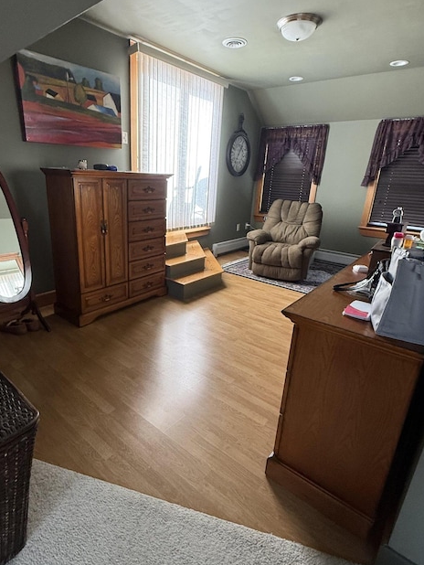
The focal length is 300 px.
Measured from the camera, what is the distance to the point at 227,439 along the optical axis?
1.58 m

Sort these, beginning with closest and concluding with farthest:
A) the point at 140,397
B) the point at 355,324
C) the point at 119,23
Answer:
the point at 355,324, the point at 140,397, the point at 119,23

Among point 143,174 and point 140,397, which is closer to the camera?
point 140,397

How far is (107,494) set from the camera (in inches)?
49.3

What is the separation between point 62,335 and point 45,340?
0.43 ft

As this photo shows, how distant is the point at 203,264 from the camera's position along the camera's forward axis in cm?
364

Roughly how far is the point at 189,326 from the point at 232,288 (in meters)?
1.13

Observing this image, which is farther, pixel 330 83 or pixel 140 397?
pixel 330 83

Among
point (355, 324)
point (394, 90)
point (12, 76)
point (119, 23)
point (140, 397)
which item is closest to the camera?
point (355, 324)

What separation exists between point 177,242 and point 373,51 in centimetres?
275

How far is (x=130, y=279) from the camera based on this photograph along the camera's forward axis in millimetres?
2843

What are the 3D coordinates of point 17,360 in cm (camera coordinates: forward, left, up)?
(198, 134, -53)

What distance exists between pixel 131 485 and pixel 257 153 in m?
5.18

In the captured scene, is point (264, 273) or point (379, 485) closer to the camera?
point (379, 485)

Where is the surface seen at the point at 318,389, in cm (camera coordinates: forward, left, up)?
(120, -39, -40)

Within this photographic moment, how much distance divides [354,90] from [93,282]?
13.4ft

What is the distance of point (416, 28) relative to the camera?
2657mm

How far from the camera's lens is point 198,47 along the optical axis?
308 centimetres

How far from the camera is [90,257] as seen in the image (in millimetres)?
2432

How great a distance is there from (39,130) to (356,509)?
307 centimetres

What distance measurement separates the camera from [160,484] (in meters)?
1.32

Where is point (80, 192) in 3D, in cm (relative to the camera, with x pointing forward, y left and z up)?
(221, 101, 69)

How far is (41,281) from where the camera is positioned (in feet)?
8.86
